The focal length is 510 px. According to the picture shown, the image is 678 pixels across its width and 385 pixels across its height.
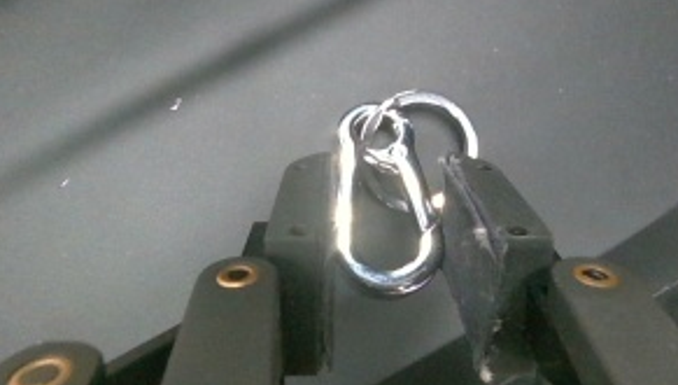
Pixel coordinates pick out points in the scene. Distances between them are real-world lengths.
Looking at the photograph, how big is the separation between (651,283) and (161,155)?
0.428ft

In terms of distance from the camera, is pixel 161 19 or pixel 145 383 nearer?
pixel 145 383

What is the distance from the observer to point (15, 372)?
57 millimetres

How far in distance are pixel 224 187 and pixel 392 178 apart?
4.4 centimetres

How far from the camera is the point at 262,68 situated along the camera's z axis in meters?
0.127

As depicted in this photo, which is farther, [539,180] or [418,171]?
[539,180]

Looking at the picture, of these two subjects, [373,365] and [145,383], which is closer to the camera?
[145,383]

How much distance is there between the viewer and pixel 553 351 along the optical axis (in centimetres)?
7.3

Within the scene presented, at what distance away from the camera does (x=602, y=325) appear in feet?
0.205

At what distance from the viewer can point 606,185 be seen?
0.133m

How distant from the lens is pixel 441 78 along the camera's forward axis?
131 millimetres

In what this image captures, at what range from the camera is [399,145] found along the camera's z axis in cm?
10.7

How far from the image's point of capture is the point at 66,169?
12.4cm

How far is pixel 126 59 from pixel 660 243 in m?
0.146

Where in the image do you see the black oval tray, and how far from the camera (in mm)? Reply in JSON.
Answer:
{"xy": [82, 117], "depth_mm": 124}

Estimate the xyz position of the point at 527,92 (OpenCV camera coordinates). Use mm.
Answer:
(50, -27, 132)

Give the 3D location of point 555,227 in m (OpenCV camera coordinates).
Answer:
(0.056, 0.009, 0.132)

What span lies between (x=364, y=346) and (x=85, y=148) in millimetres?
85
